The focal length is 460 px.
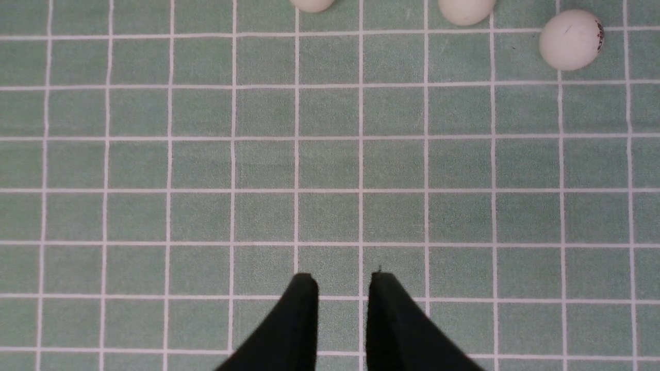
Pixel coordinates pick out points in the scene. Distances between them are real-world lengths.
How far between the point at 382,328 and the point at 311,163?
0.256 metres

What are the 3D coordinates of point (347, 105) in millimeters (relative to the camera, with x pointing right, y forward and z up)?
(12, 345, 64)

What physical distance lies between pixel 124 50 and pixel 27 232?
15.4 cm

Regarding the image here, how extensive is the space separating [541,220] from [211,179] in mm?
242

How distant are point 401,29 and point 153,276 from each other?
0.852ft

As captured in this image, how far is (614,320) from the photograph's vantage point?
33.0cm

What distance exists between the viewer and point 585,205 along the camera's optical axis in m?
0.334

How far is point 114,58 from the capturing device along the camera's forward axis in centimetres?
35.5

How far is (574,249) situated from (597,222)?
2.5 centimetres

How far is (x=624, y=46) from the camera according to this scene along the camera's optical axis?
1.114ft

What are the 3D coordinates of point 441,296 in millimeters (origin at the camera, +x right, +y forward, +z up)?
(78, 335, -76)

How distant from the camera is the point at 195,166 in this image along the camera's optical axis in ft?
1.140

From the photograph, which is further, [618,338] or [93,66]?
[93,66]

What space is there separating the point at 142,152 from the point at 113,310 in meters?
0.119

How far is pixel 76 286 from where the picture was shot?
34.6 cm

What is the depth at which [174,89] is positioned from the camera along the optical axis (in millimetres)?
352

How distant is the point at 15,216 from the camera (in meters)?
0.351

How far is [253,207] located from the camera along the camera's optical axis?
1.128 ft

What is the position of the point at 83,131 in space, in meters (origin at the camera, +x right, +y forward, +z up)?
(-0.187, 0.353, 0.046)
